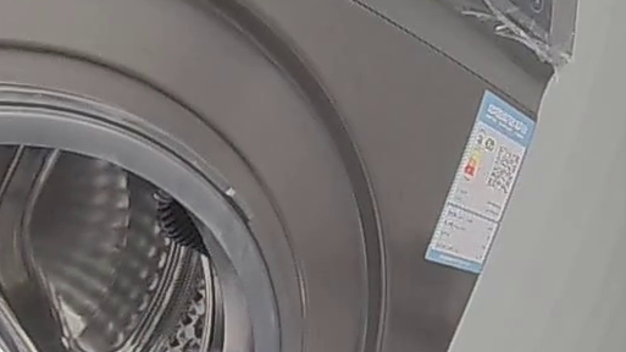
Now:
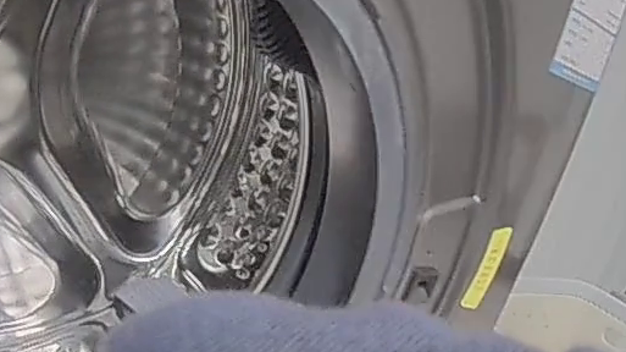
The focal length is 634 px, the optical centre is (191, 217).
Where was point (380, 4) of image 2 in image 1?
[256, 216]
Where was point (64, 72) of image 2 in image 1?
[18, 224]
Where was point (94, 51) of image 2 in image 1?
[49, 208]
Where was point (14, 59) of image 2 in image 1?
out of view
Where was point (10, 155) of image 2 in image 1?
out of view
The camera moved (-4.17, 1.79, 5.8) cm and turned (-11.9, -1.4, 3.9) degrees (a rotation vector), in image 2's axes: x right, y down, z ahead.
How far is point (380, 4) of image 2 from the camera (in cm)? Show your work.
Match in image 1: (256, 216)
Lens distortion: too large to triangulate
Depth ≈ 25.5 cm
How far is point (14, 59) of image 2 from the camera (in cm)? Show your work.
Match in image 1: out of view, so can't triangulate
Depth ≈ 47.9 cm
